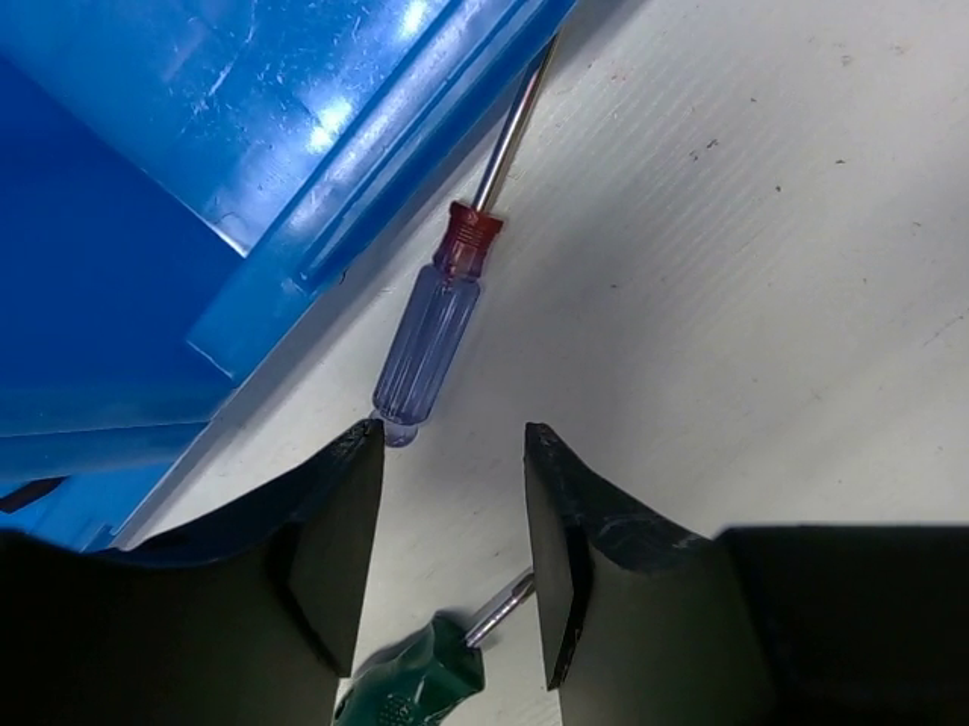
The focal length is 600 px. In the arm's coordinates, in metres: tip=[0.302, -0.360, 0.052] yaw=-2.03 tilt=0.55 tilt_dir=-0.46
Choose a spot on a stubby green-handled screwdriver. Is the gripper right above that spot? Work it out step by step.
Stubby green-handled screwdriver: at (412, 688)
Spot straight below the gripper: (456, 384)
Offset right in the image ≈ -0.015 m
Offset up in the image ≈ -0.103 m
Image right, in the arm's axes = (cos(yaw), sin(yaw)) = (cos(-2.03), sin(-2.03)) = (-0.443, -0.896)
Image up, in the arm's axes = (-sin(yaw), cos(yaw)) = (0.896, -0.443)
Move = offset right × image right + offset up × image up = -0.015 × (-0.443, -0.896) + (-0.103) × (0.896, -0.443) = (-0.086, 0.059) m
Goal = tip + move = (0.302, -0.360) + (-0.086, 0.059) = (0.216, -0.301) m
Distance to move = √((-0.086)² + 0.059²) = 0.104 m
Lined up (within 0.02 m)? 0.104 ≥ 0.02, so no
